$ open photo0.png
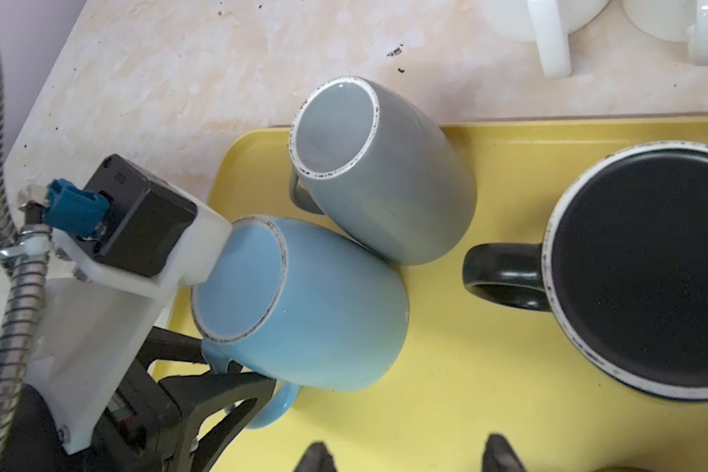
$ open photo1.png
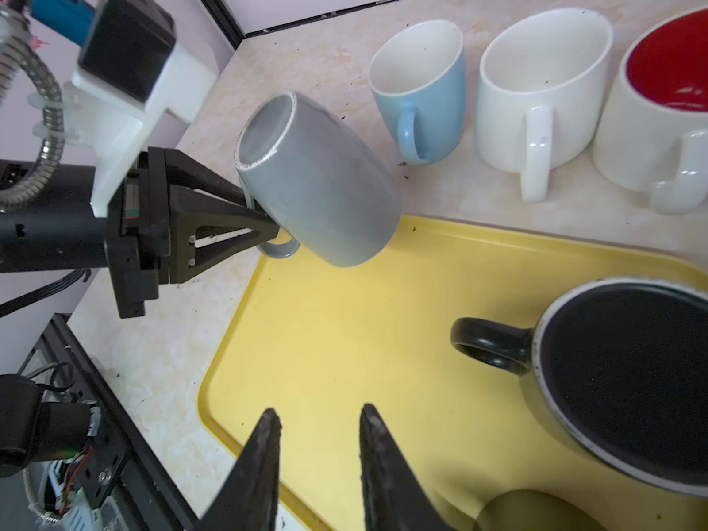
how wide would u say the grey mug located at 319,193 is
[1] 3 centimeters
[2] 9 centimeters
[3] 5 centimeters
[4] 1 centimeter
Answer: [2]
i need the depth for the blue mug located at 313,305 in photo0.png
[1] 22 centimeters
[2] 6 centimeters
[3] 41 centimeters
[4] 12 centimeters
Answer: [1]
